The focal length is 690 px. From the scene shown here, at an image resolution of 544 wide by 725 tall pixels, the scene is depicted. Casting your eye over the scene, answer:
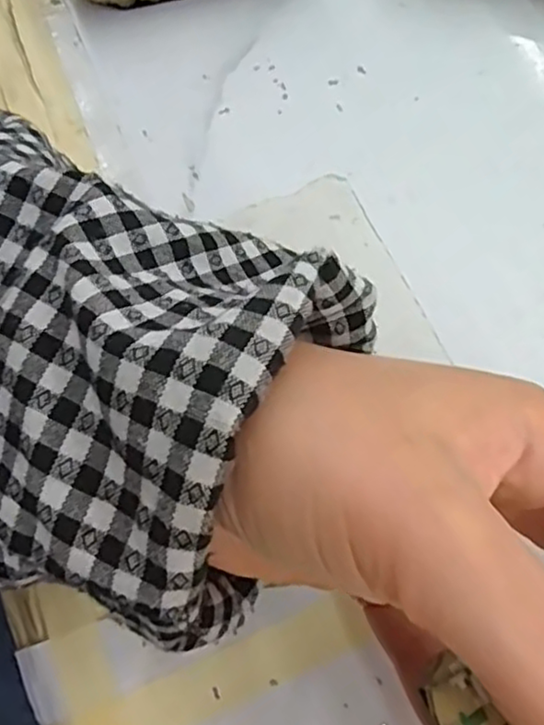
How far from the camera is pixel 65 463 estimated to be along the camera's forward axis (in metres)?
0.13

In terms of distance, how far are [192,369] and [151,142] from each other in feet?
0.53

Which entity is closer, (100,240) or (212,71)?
(100,240)

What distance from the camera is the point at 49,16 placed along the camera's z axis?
269mm

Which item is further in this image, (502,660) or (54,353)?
(54,353)

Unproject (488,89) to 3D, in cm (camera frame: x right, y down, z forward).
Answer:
(8.6, -11.0, 26.9)

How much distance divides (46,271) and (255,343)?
51 millimetres

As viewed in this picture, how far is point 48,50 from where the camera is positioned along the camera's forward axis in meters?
0.26

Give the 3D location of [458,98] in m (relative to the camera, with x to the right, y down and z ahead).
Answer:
(0.073, -0.105, 0.266)

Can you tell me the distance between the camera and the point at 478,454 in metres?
0.14

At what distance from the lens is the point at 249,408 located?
0.12 metres

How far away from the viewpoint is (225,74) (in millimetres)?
266

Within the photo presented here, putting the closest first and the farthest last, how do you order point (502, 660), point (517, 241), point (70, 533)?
point (502, 660) < point (70, 533) < point (517, 241)

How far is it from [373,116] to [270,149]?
0.04 meters

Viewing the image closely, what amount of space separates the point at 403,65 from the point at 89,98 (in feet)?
0.41

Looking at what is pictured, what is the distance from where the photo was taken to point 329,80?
0.27 metres

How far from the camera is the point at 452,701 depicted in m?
0.14

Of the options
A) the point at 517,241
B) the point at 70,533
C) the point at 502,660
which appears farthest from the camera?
the point at 517,241

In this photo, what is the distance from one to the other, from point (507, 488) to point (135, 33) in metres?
0.23

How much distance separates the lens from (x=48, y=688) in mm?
203

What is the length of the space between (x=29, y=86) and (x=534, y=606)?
0.808 ft

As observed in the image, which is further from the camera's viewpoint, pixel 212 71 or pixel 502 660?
pixel 212 71

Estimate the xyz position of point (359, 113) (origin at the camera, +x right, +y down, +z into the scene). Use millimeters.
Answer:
(34, -99, 264)
